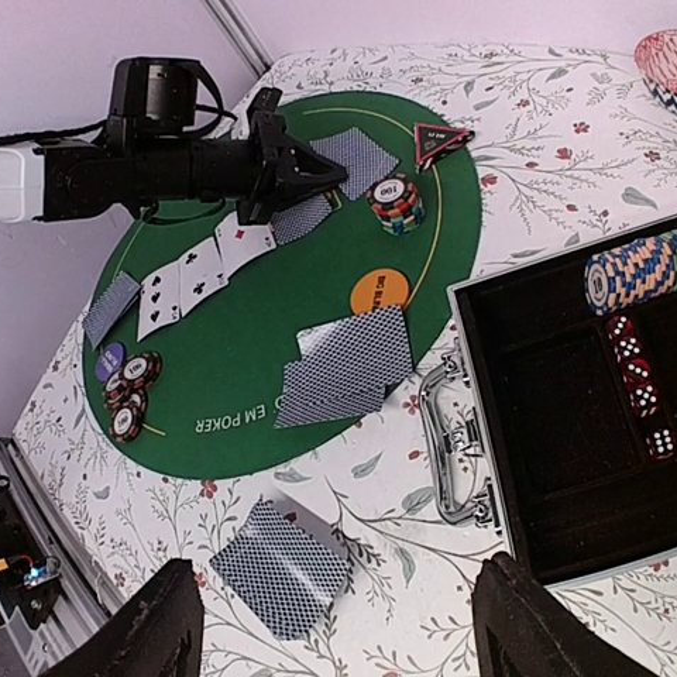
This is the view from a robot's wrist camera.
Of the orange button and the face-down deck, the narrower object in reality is the orange button.
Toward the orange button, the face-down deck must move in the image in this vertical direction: up.
